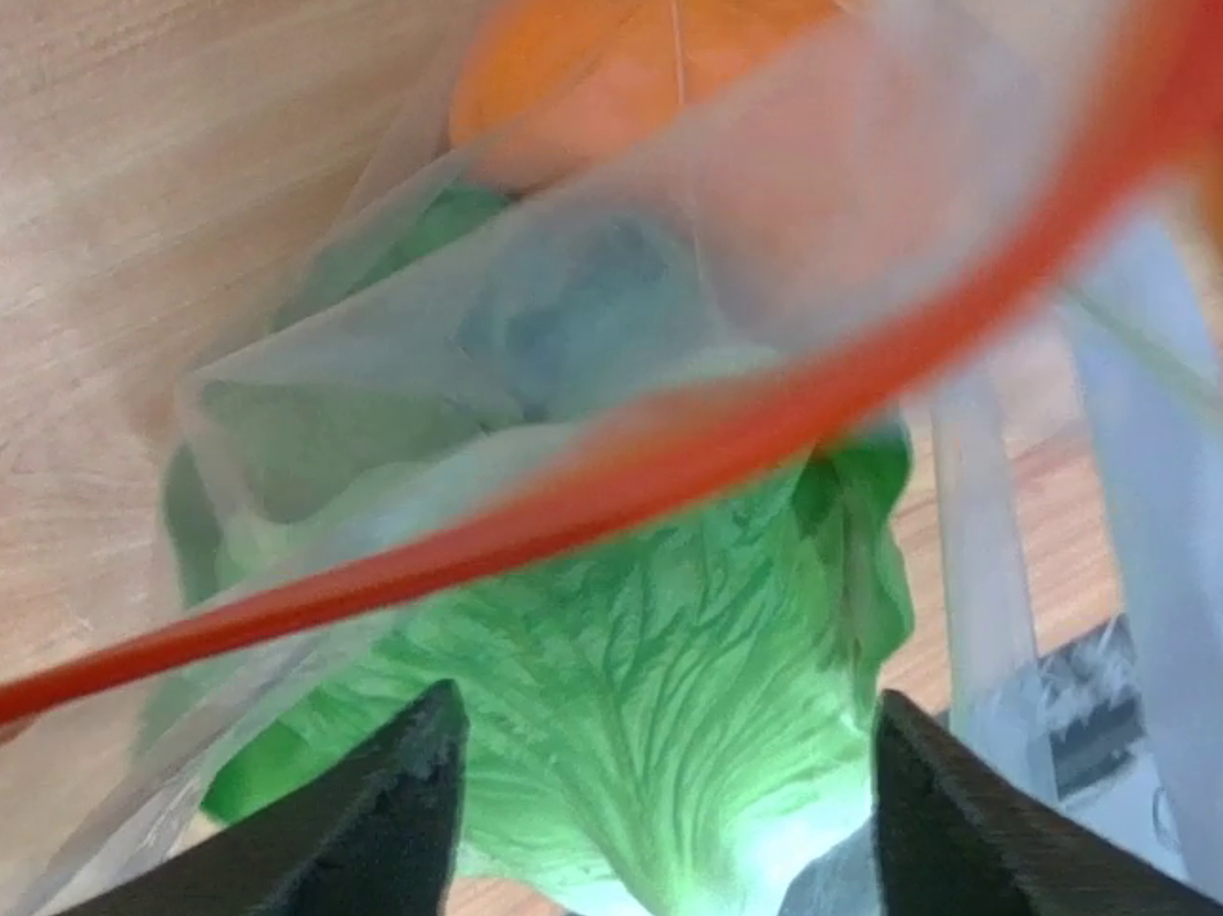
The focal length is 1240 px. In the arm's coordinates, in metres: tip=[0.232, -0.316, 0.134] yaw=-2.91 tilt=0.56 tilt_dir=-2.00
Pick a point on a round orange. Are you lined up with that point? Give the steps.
Round orange: pixel (641, 35)
Where the gripper would land: (569, 571)
Error right in the image ≈ 0.029 m
Error up in the image ≈ 0.071 m
Image right, in the arm's axes = (cos(yaw), sin(yaw)) = (cos(-2.91), sin(-2.91)) = (-0.973, -0.230)
Image up, in the arm's axes = (-sin(yaw), cos(yaw)) = (0.230, -0.973)
Move = error right × image right + error up × image up = 0.029 × (-0.973, -0.230) + 0.071 × (0.230, -0.973) = (-0.012, -0.076) m
Goal = tip + move = (0.232, -0.316) + (-0.012, -0.076) = (0.220, -0.392) m
Length of the move = √((-0.012)² + (-0.076)²) = 0.077 m
Lined up (within 0.02 m)? 0.077 ≥ 0.02, so no
